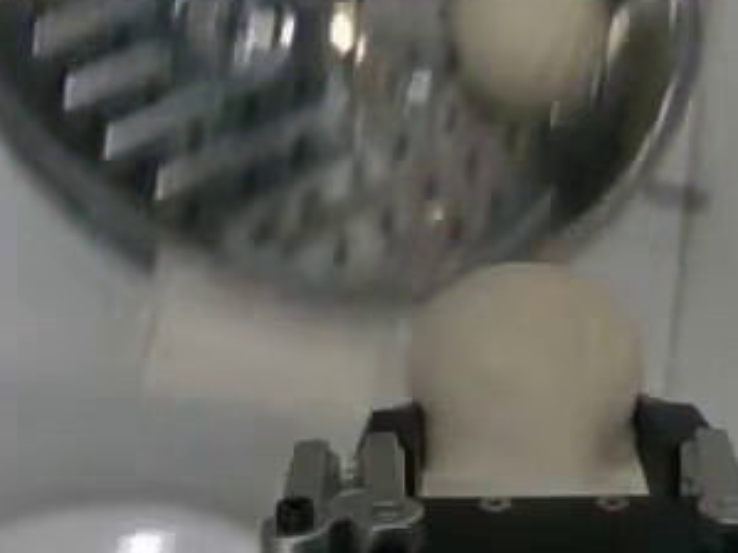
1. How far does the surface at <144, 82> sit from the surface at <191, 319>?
4.2in
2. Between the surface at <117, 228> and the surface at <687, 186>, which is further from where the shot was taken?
the surface at <687, 186>
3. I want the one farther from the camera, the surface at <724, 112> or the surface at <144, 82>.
the surface at <724, 112>
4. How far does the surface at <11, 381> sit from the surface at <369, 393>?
9.3in
